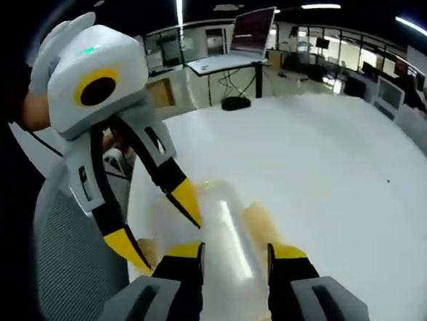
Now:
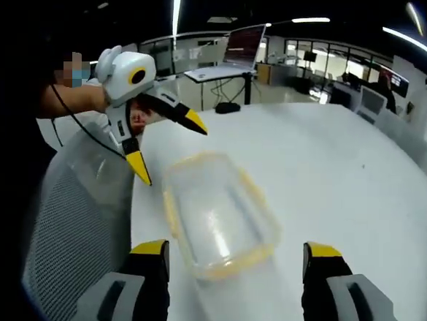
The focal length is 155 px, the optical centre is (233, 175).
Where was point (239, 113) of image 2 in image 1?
[248, 109]
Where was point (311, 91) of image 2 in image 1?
[324, 79]
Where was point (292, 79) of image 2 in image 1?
[305, 66]
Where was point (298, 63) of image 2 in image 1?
[311, 50]
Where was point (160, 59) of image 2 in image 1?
[167, 49]
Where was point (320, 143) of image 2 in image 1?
[343, 149]
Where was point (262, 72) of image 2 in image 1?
[273, 60]
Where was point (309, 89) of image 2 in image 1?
[322, 76]
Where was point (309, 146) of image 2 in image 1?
[330, 154]
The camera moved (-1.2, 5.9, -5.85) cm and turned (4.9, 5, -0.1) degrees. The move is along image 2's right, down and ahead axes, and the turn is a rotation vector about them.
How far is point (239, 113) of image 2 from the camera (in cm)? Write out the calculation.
In image 1: (248, 109)
Lens distortion: too large to triangulate
Depth ≈ 54.5 cm
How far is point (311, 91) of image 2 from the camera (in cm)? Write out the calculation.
In image 1: (324, 79)
Lens distortion: too large to triangulate
Depth ≈ 386.2 cm
